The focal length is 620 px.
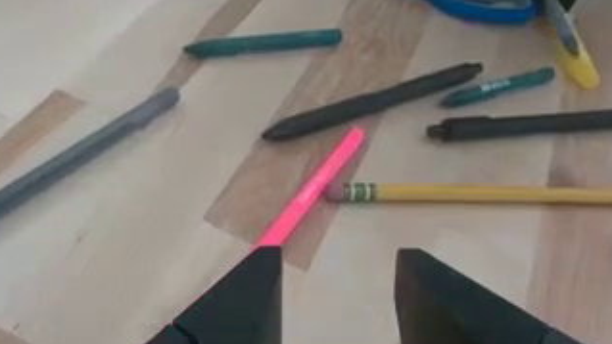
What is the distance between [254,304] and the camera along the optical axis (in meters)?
0.081

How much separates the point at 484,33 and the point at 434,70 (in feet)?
0.197

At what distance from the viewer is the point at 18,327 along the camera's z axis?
20.1 cm

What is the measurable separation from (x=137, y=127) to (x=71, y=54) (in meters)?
0.055

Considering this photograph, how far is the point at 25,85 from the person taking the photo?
267 millimetres

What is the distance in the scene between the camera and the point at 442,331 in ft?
0.274

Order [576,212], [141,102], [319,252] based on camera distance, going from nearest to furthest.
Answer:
1. [319,252]
2. [141,102]
3. [576,212]

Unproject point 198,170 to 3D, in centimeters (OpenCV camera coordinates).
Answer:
(-4.6, -0.1, 26.3)

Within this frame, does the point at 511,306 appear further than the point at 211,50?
No

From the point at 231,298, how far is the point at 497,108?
0.944 feet

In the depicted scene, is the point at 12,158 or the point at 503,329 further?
the point at 12,158

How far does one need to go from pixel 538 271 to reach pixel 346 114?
11.1cm

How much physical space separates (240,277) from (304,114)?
0.206 m

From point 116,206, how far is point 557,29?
30.2 cm

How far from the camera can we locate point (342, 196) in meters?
0.272

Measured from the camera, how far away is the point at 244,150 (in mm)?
276

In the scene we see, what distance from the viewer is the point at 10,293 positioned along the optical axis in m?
0.207

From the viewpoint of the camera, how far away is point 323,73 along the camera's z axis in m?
0.324

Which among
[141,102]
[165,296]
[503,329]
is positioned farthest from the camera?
[141,102]

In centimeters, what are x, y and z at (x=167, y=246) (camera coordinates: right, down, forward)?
(-5.3, 2.8, 23.5)

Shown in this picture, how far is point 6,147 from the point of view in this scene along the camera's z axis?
24.4 cm

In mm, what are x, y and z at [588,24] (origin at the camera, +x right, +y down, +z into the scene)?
(192, -101, 431)
